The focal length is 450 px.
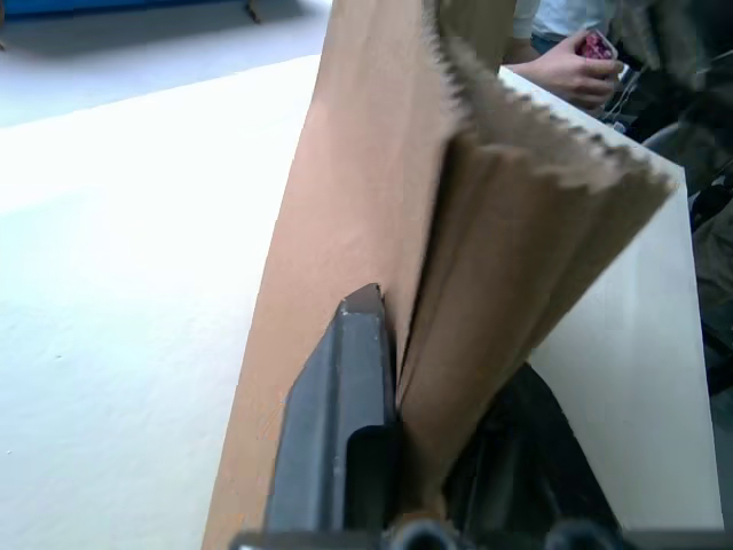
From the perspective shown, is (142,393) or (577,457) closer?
(577,457)

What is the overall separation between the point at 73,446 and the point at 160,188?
0.125m

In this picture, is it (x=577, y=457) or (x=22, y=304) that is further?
(x=22, y=304)

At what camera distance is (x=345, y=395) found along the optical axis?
0.061m

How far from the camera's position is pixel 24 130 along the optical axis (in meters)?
0.213

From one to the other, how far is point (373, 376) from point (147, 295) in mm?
136

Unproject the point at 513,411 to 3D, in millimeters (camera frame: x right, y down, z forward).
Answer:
(20, 19, 61)

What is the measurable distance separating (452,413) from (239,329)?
0.409 ft

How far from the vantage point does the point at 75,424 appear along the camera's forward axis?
0.430ft

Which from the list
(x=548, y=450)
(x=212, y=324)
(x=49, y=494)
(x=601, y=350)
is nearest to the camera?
(x=548, y=450)

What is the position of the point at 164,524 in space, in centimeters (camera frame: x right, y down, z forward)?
(-5.5, 6.8, 12.1)

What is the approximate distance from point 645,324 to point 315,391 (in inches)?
10.36

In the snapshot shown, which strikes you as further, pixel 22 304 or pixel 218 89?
pixel 218 89

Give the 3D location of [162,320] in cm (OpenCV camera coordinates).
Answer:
(-7.5, 1.6, 16.4)

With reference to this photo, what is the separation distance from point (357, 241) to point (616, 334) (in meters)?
0.201

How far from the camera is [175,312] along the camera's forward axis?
168 mm

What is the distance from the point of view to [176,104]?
26.3 cm

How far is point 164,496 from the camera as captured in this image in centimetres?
12.5

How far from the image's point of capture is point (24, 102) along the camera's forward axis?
225 mm

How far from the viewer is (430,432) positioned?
0.062 meters

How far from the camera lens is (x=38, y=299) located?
155 millimetres

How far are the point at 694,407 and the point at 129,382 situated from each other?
0.260 metres

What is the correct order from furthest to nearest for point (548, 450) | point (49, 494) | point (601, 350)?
point (601, 350), point (49, 494), point (548, 450)
